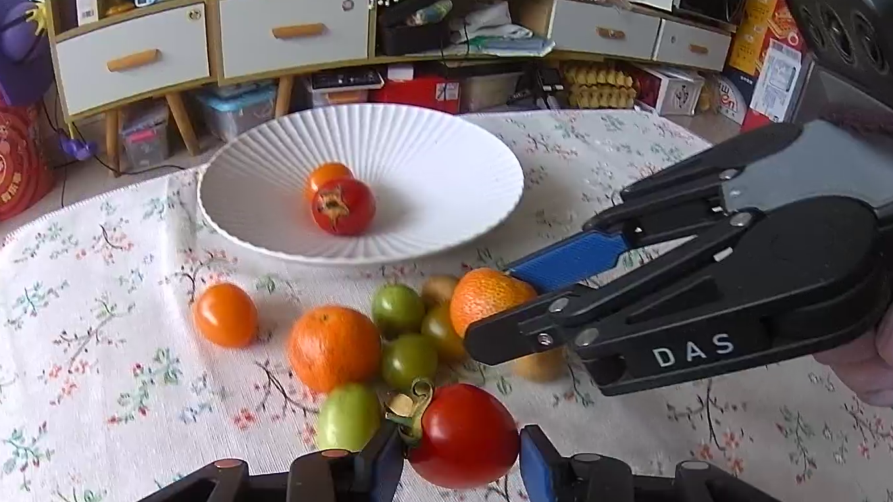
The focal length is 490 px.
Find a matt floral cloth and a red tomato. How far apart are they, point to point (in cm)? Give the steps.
Matt floral cloth: pixel (89, 394), depth ≈ 19.7 cm
Red tomato: pixel (469, 445), depth ≈ 13.7 cm
Offset in the image plane ≈ 19.3 cm
Depth offset = 19.7 − 13.7 = 6.0 cm
Total distance = √(offset in the image plane² + depth offset²) = √(19.3² + 6.0²) = 20.2 cm
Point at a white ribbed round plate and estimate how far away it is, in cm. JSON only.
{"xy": [443, 180], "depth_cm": 32.9}
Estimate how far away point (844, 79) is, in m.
0.10
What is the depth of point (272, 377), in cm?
22.2
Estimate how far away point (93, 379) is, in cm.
20.3
